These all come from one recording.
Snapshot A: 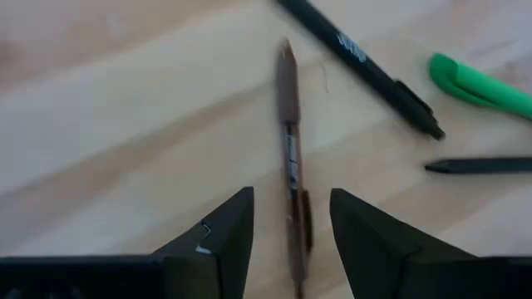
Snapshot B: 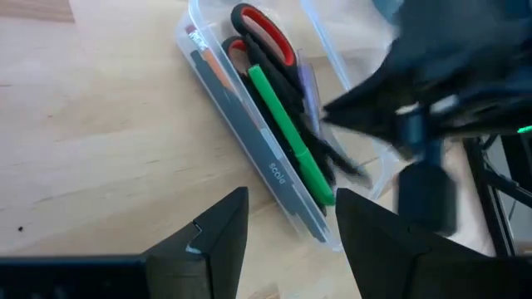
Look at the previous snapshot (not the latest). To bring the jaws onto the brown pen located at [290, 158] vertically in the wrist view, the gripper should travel 0.3 centimetres up.
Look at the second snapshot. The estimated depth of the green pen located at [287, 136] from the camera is 19.9 centimetres.
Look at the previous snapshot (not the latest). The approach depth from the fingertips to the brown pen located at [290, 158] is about 3.9 centimetres.
